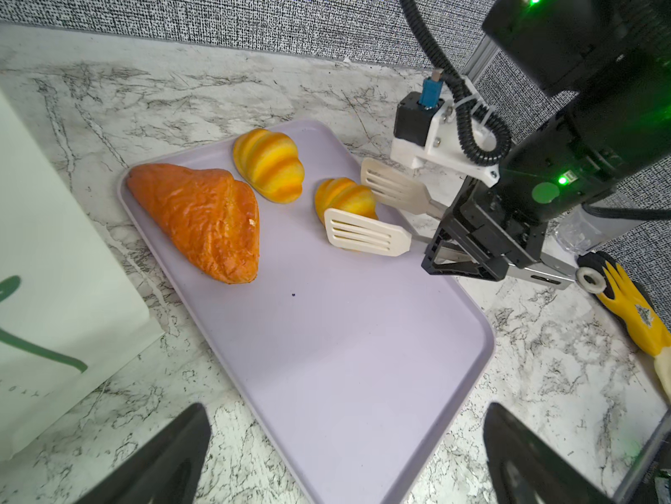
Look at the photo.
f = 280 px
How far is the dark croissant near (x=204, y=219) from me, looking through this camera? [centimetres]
25.0 centimetres
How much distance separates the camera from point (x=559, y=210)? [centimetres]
19.0 centimetres
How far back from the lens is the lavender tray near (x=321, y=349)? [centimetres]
27.4 centimetres
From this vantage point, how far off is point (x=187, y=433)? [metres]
0.083 metres
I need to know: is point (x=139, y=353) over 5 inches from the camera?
Yes
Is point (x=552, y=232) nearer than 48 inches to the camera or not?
Yes
